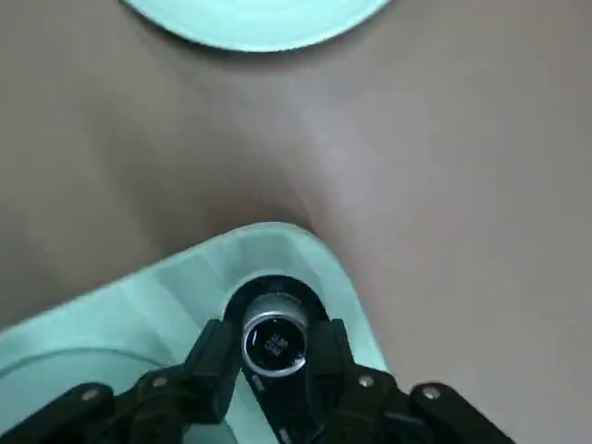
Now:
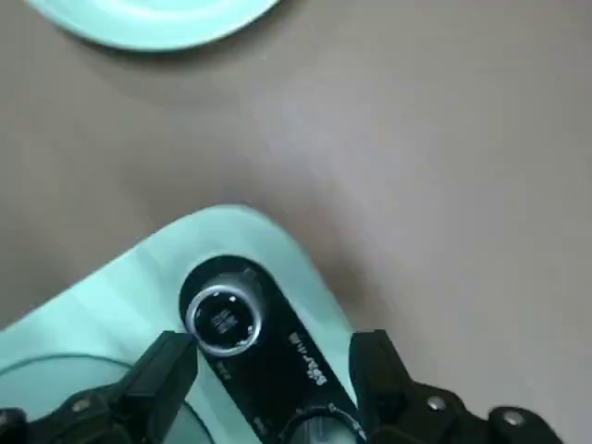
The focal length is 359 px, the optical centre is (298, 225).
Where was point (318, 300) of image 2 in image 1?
[360, 328]
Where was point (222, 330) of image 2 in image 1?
[275, 354]
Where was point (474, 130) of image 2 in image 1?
[517, 177]
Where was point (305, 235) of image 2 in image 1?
[341, 253]
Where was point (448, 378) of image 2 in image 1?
hidden
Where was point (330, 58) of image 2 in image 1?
[395, 83]
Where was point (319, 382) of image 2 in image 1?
hidden
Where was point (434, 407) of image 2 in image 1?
on the gripper
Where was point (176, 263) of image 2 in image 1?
[227, 275]
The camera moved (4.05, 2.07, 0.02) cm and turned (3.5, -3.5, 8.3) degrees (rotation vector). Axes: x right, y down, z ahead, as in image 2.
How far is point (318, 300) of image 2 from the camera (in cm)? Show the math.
In image 1: (360, 328)
Lens distortion: small
Corrected for the turn = (360, 328) rotated by (-3.5, 3.5, -8.3) degrees = (401, 342)
Parallax in x = 401 - 318 = 83 px
Pixels from centre = 401 - 298 = 103 px
Depth = (focal length * move right - pixels from centre * move ahead) / parallax = (359 * 4.05 - 103 * 0.02) / 83 = (1453.95 - 2.06) / 83 = 1451.89 / 83 = 17.5 cm
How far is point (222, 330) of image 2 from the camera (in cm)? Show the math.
In image 1: (275, 354)
Lens distortion: small
Corrected for the turn = (275, 354) rotated by (-3.5, 3.5, -8.3) degrees = (318, 380)
Parallax in x = 318 - 222 = 96 px
Pixels from centre = 318 - 298 = 20 px
Depth = (focal length * move right - pixels from centre * move ahead) / parallax = (359 * 4.05 - 20 * 0.02) / 96 = (1453.95 - 0.4) / 96 = 1453.55 / 96 = 15.1 cm
